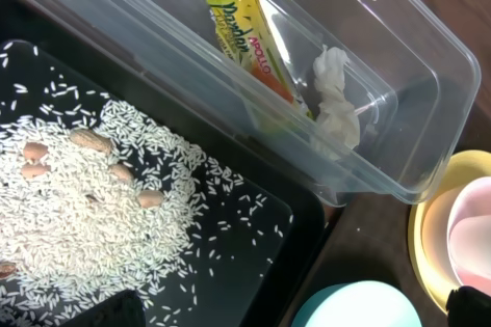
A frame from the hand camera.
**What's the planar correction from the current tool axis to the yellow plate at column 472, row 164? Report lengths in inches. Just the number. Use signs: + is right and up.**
[7.7, -2.6]

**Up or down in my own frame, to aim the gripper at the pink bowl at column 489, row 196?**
down

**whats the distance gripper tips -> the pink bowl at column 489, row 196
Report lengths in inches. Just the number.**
12.5

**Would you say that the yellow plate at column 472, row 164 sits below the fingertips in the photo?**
no

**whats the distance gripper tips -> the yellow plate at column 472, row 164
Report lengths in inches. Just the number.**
13.5

